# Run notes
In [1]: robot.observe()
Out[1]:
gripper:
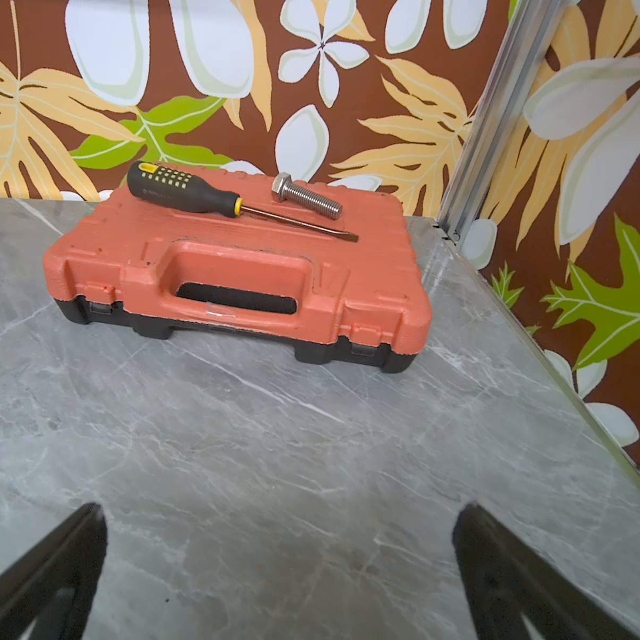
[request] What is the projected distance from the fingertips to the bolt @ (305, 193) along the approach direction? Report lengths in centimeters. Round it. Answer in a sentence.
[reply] Measured along the approach axis, the fingertips are short of the bolt @ (305, 193) by 26 centimeters.
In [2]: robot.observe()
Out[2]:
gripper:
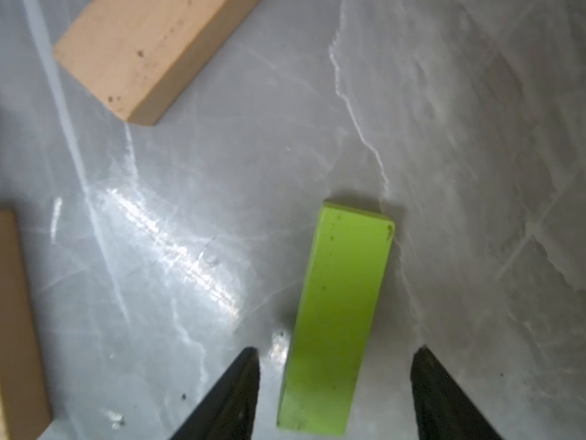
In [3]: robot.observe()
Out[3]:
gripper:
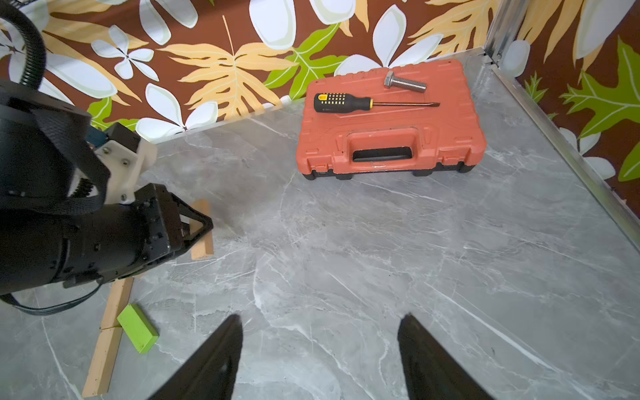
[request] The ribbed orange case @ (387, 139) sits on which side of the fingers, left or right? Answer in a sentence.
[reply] The ribbed orange case @ (387, 139) is positioned to the gripper's right.
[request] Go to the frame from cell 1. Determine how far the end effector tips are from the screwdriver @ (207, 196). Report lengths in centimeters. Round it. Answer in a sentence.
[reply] The straight-line distance between the gripper tips and the screwdriver @ (207, 196) is 24 centimeters.
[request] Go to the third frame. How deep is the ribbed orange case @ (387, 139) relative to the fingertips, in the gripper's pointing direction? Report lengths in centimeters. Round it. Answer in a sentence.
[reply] Along the tool axis, the ribbed orange case @ (387, 139) sits beyond the tool tip by 28 centimeters.
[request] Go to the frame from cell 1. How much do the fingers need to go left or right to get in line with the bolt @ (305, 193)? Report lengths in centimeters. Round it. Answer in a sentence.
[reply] Measured sideways from the fingers, the position of the bolt @ (305, 193) is 2 centimeters right.
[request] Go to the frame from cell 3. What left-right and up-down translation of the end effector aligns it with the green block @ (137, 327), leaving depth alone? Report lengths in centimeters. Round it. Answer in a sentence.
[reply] Aligning the claw with the green block @ (137, 327) in the gripper frame takes 27 centimeters left and 21 centimeters down.
